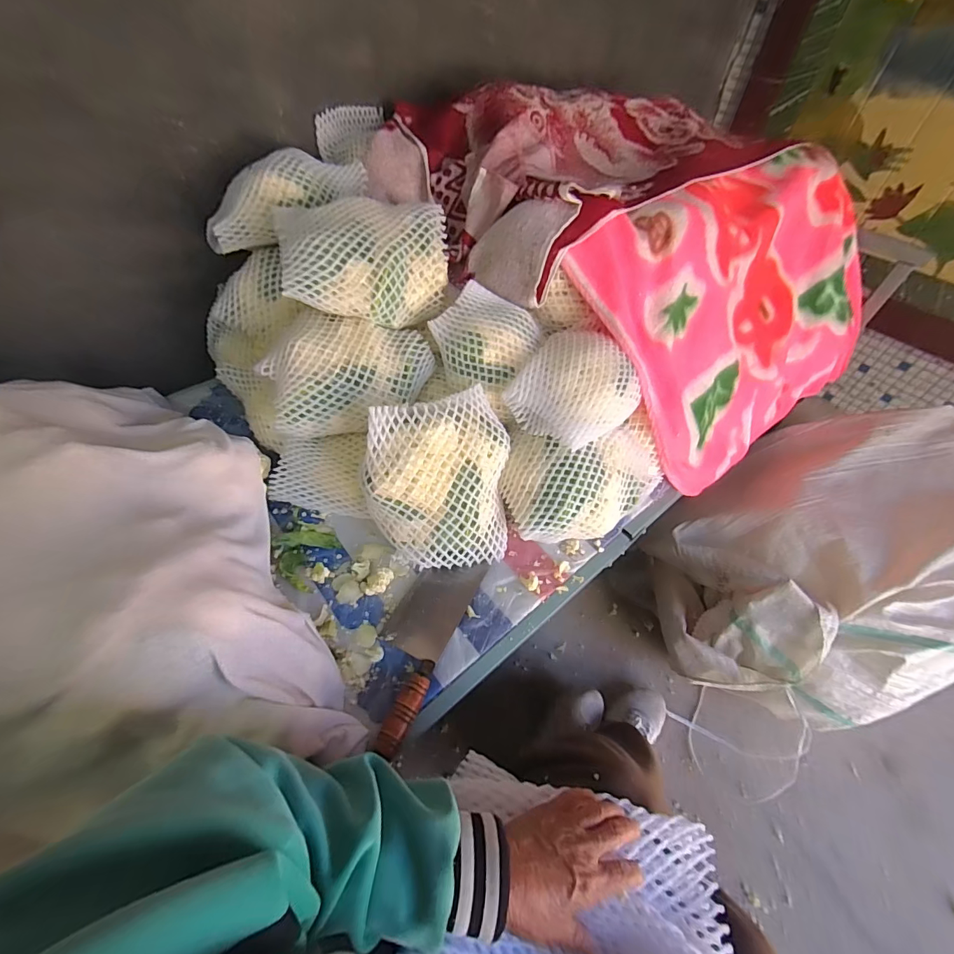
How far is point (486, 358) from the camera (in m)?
0.600
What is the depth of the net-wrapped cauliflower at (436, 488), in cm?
63.8
